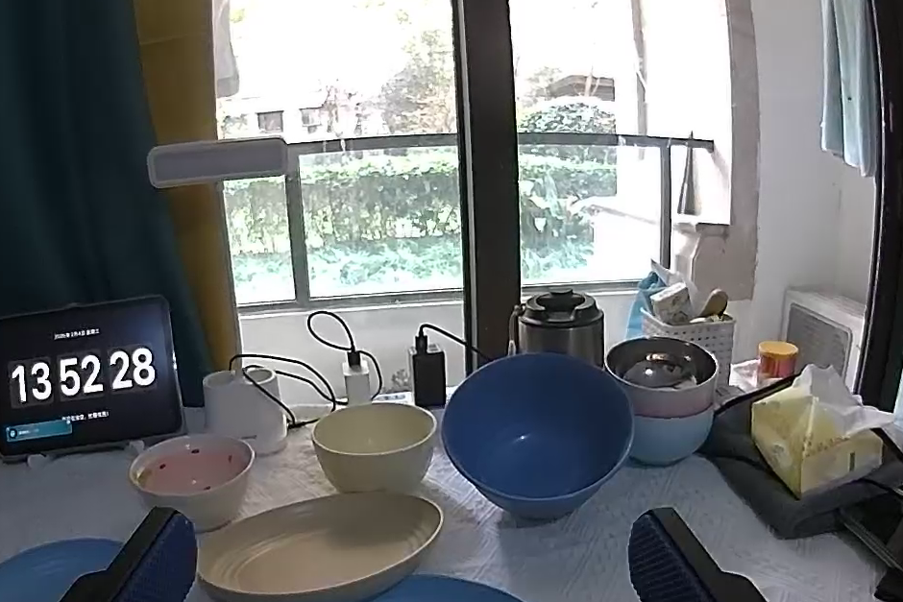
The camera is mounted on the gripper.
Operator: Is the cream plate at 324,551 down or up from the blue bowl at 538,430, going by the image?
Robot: down
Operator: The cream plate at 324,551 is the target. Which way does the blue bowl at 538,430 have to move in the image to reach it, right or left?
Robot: left
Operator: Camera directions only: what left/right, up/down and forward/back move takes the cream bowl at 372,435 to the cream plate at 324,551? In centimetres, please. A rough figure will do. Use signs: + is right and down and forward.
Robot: (-3, 8, -13)
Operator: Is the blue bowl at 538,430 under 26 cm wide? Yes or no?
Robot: Yes
